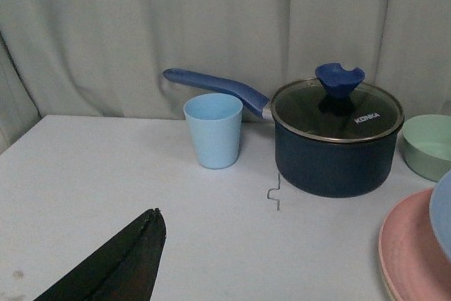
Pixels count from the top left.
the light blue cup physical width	2.5 inches
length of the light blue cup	4.1 inches
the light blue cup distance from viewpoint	19.9 inches
